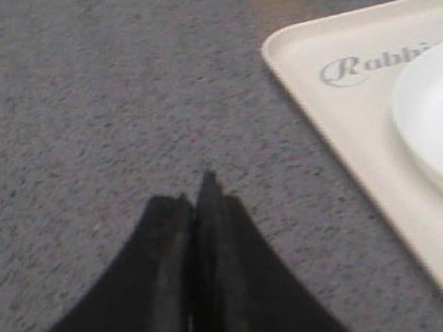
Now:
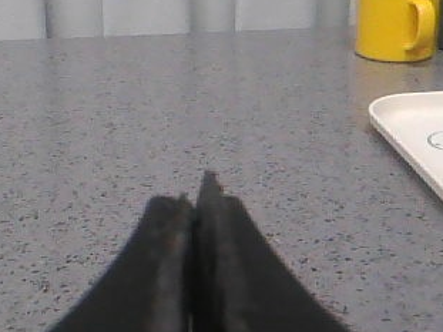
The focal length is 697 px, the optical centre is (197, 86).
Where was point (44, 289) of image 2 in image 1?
out of view
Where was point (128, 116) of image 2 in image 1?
[26, 86]
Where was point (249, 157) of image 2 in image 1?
[153, 123]
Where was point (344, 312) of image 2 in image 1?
hidden
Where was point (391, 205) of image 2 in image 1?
[291, 164]
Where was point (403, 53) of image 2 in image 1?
out of view
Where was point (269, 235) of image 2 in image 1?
hidden
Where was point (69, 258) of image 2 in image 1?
out of view
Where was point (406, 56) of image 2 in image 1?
out of view
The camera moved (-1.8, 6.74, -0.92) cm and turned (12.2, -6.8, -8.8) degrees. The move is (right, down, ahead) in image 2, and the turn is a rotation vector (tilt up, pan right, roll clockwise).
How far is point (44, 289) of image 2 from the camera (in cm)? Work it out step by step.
Same point in image 1: out of view, so can't triangulate
Depth ~ 29.1 cm
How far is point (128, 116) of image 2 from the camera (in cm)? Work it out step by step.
Same point in image 1: (26, 86)
Lens distortion: small
With the camera's turn undone = (26, 86) rotated by (-12.2, 6.8, 8.8) degrees = (100, 215)
Disparity in y = 215 - 116 = 99 px
Pixels from centre = 215 - 86 = 129 px
Depth = (focal length * move down - pixels from centre * move ahead) / disparity = (697 * 6.74 - 129 * (-0.92)) / 99 = (4697.78 - (-118.68)) / 99 = 4816.46 / 99 = 48.7 cm
